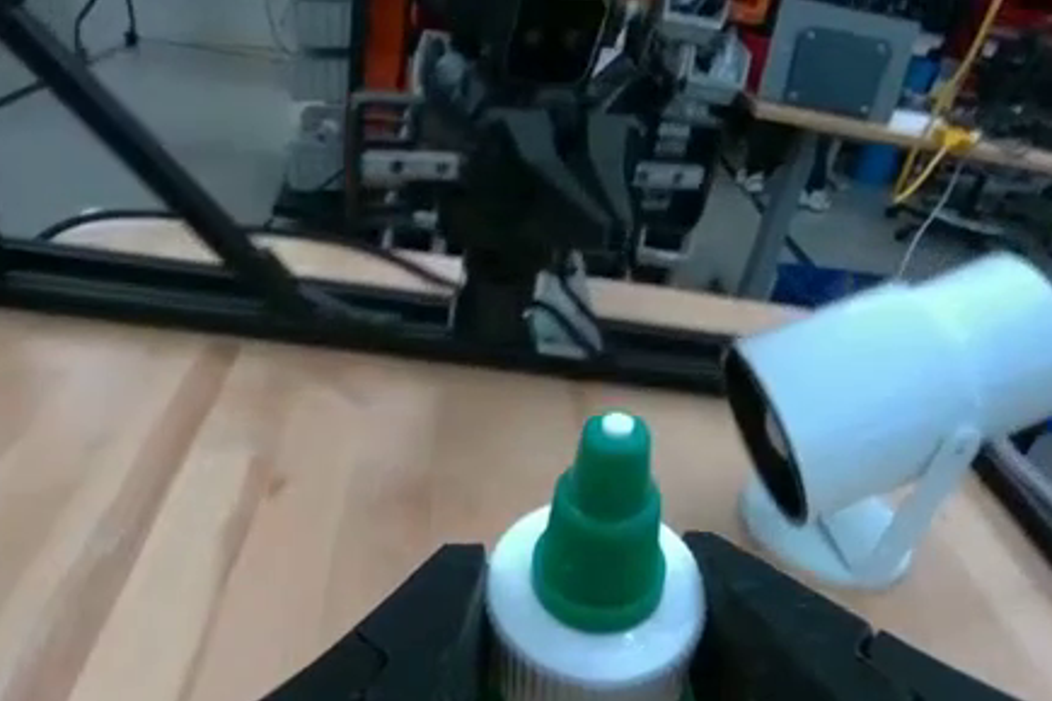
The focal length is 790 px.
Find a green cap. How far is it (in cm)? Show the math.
Location: (598, 569)
Edges: (550, 522), (659, 522)
Apparent size = 659 − 550 = 109 px
Real size ≈ 1.1 cm
Depth = focal length × real size ÷ apparent size = 790 × 1.1 ÷ 109 = 8.0 cm
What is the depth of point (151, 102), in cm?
329.8
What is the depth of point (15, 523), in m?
0.39
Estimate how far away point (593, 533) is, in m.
0.08
